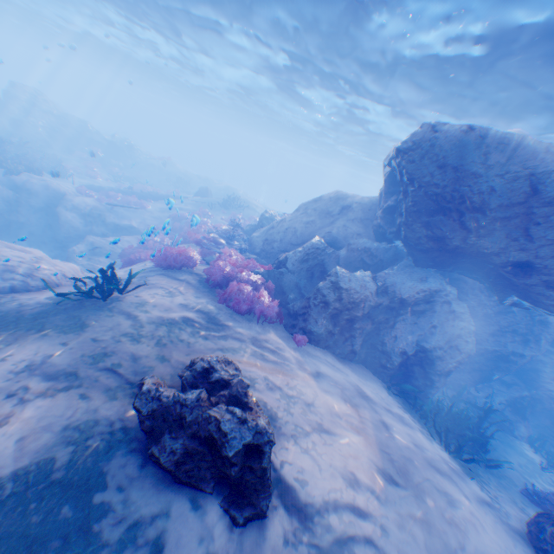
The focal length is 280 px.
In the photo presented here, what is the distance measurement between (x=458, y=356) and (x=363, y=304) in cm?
375

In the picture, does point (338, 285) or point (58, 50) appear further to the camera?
point (58, 50)

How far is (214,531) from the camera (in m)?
3.08

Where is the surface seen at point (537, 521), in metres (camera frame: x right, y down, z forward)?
(5.55, 5.21, 5.91)

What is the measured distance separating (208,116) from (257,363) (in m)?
64.2

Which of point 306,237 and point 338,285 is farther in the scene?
point 306,237

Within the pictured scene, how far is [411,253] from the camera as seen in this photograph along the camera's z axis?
933 cm

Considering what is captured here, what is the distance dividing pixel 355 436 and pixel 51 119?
125 ft

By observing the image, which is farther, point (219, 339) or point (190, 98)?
point (190, 98)

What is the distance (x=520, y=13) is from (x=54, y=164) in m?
31.4

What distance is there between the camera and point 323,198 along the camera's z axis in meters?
13.2

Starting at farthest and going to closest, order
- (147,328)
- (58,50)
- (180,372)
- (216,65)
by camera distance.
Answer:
1. (58,50)
2. (216,65)
3. (147,328)
4. (180,372)

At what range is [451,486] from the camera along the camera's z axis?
17.0ft

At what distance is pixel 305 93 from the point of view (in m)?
22.4

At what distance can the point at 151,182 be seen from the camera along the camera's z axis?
32844 millimetres

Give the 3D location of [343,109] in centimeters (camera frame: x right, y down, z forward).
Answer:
(541, -1367, 2261)

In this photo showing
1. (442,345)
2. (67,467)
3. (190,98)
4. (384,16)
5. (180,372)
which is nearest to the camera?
(67,467)

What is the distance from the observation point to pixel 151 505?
3.06 metres

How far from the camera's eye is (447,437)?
8.55 m

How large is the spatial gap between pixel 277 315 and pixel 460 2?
1150cm

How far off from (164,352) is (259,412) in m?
2.34

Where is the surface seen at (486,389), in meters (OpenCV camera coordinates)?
(8.87, 4.79, 11.75)

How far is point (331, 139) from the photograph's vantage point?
3522 cm
